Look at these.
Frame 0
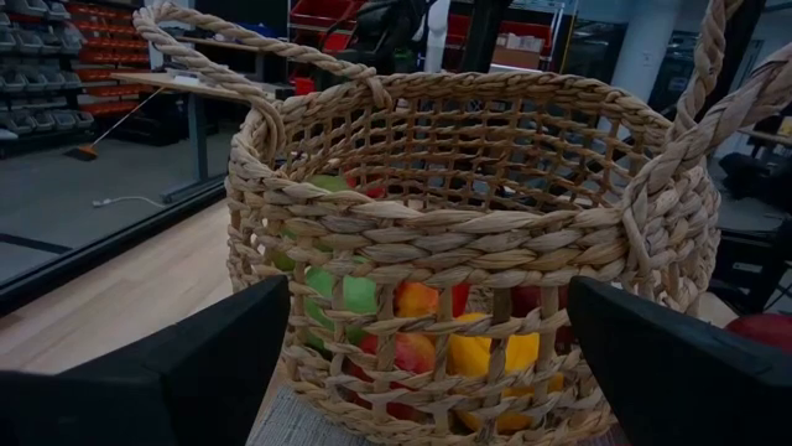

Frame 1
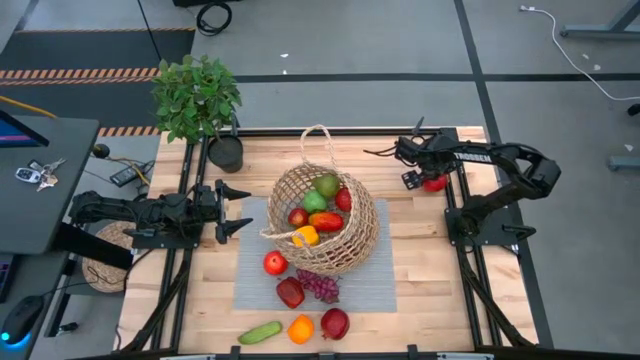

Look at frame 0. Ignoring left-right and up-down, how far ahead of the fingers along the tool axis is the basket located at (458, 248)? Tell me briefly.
Something like 36 millimetres.

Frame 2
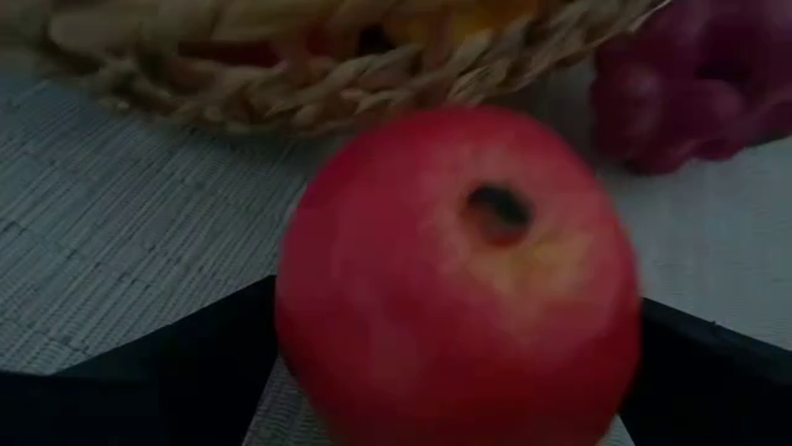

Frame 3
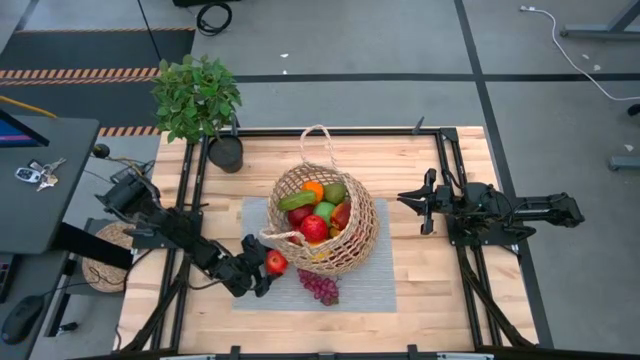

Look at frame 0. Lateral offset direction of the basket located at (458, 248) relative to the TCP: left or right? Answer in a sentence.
For the basket located at (458, 248), it's right.

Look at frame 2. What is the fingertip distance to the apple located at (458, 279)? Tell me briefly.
Something like 48 millimetres.

